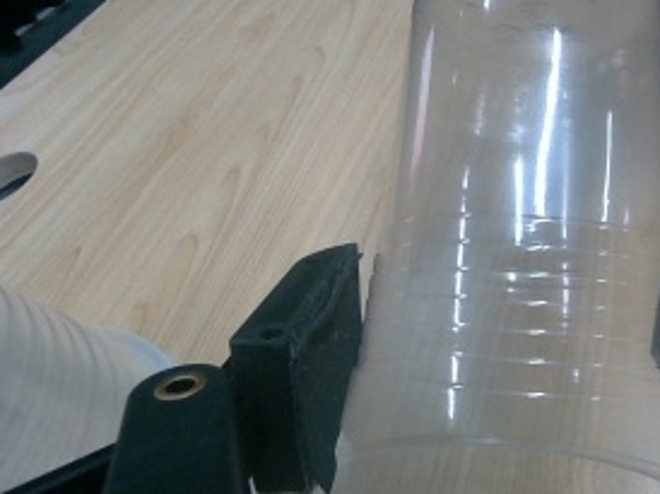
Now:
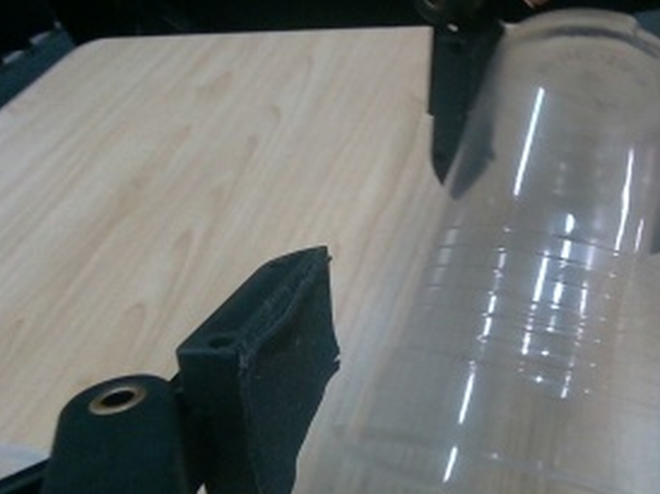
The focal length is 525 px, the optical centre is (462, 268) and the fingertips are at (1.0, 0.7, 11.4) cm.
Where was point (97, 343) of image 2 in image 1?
[153, 270]
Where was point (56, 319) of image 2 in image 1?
[112, 247]
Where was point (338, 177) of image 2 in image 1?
[385, 115]
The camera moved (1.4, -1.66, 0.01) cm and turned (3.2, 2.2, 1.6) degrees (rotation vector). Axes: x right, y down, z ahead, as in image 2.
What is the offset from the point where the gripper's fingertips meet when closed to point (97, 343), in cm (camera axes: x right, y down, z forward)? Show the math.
In image 1: (153, 270)
Lens distortion: small
Without the rotation = (153, 270) rotated by (-3.2, -2.2, -1.6) degrees = (125, 309)
Disparity in y = 309 − 343 = -34 px
Pixels from centre = 309 − 268 = 41 px
Depth = (focal length × move down − pixels from centre × move ahead) ÷ disparity = (525 × (-1.66) − 41 × 0.01) ÷ (-34) = (-871.5 − 0.41) ÷ (-34) = -871.91 ÷ (-34) = 25.6 cm
Right of the camera ≈ -18.0 cm
Down from the camera ≈ 3.7 cm
Offset = (right, down, depth) − fingertips = (-18.0, 3.7, 25.6) − (1.0, 0.7, 11.4) = (-19.0, 3.0, 14.2) cm
Between the fingers? no
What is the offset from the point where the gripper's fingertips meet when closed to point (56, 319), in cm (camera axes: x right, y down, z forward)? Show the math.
In image 1: (112, 247)
Lens distortion: small
Without the rotation = (112, 247) rotated by (-3.2, -2.2, -1.6) degrees = (82, 286)
Disparity in y = 286 − 319 = -33 px
Pixels from centre = 286 − 268 = 18 px
Depth = (focal length × move down − pixels from centre × move ahead) ÷ disparity = (525 × (-1.66) − 18 × 0.01) ÷ (-33) = (-871.5 − 0.18) ÷ (-33) = -871.68 ÷ (-33) = 26.4 cm
Right of the camera ≈ -20.7 cm
Down from the camera ≈ 2.6 cm
Offset = (right, down, depth) − fingertips = (-20.7, 2.6, 26.4) − (1.0, 0.7, 11.4) = (-21.7, 1.9, 15.0) cm
Between the fingers? no
